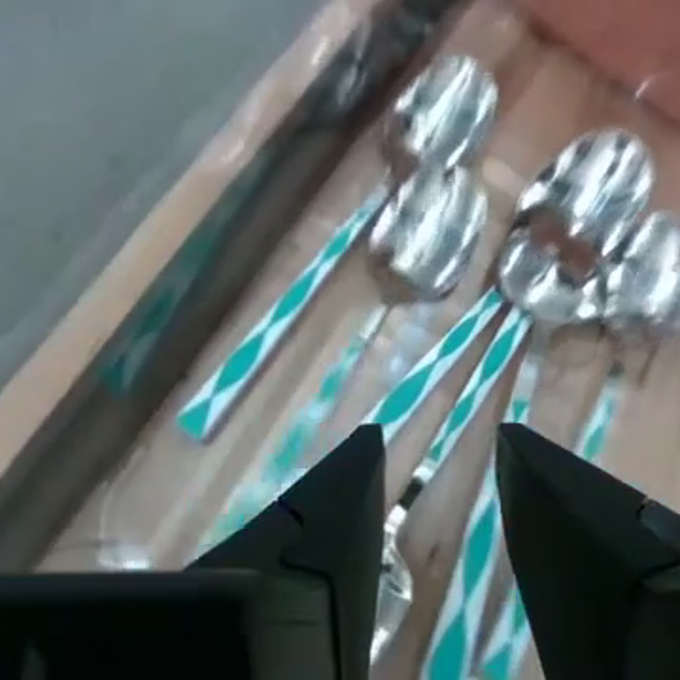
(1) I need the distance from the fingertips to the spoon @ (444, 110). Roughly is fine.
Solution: Approximately 0.17 meters
